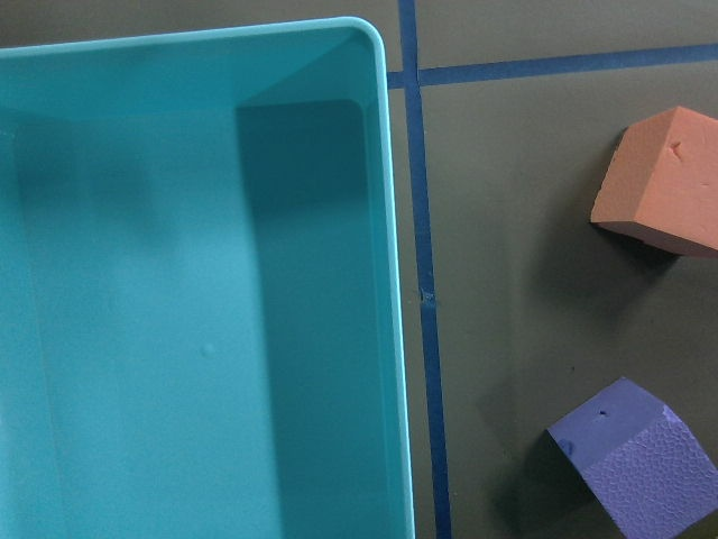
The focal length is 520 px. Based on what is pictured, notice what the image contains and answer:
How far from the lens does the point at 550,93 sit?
12.36 inches

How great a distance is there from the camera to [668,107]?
31.3cm

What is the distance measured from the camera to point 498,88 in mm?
315

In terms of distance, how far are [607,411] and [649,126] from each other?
16.5cm

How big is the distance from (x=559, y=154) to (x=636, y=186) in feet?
0.186

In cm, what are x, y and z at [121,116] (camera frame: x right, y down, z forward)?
(-14.7, -9.6, 32.2)

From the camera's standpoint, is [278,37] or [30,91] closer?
[278,37]

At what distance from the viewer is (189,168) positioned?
1.063 feet

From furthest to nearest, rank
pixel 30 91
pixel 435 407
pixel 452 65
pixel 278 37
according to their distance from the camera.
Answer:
pixel 435 407 > pixel 452 65 > pixel 30 91 > pixel 278 37

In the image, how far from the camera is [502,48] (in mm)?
312

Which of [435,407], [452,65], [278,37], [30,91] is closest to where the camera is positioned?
[278,37]

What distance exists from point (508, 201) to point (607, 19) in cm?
12.1

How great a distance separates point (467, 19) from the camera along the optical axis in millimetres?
311

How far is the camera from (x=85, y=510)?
0.350 m

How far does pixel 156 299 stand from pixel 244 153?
10.8cm

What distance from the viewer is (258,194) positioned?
0.324 m

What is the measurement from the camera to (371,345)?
0.333m

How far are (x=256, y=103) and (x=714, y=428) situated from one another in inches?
13.95

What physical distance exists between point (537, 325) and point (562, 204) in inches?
3.00

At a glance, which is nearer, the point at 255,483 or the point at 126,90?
the point at 126,90

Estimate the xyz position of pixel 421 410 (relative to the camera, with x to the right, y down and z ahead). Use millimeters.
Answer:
(40, 89, 337)

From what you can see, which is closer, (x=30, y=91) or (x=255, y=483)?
(x=30, y=91)

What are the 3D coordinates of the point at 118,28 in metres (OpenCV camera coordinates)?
(-0.147, -0.149, 0.318)
